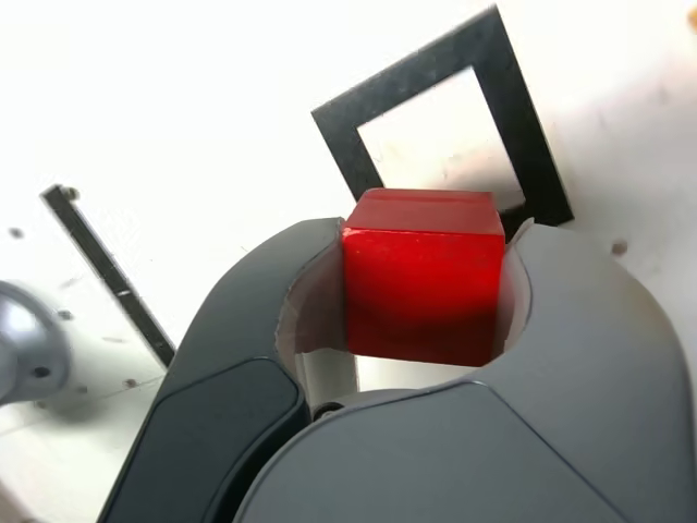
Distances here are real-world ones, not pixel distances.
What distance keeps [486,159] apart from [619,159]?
0.059m

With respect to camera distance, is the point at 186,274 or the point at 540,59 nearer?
the point at 540,59

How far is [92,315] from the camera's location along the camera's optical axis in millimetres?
308

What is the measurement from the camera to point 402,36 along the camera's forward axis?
197mm

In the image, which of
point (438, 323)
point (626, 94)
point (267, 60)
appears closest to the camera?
point (438, 323)

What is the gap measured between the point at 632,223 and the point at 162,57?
0.836 ft

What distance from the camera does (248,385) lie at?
7.1 centimetres

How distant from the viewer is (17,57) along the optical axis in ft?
0.802

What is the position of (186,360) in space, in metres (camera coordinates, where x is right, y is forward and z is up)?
(-0.029, 0.077, -0.018)

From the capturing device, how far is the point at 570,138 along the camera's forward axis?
19.8 centimetres

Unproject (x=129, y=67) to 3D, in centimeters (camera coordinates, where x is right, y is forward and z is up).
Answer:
(-11.9, 23.2, 10.7)

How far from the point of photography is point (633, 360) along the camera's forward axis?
0.064 m

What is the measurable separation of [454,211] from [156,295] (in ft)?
0.775

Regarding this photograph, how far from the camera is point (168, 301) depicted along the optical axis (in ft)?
0.942

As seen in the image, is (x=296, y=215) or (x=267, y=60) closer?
(x=267, y=60)

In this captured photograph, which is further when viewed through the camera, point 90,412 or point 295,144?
point 90,412

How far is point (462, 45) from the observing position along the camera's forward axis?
193 millimetres

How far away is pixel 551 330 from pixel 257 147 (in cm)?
19.6

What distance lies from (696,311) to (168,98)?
30.0 cm

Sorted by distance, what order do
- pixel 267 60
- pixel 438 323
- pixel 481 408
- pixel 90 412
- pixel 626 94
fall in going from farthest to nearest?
1. pixel 90 412
2. pixel 267 60
3. pixel 626 94
4. pixel 438 323
5. pixel 481 408

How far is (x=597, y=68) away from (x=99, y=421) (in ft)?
1.375

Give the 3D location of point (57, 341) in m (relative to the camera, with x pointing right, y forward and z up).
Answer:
(-0.218, 0.319, -0.060)

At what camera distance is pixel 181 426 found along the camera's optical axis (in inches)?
2.57
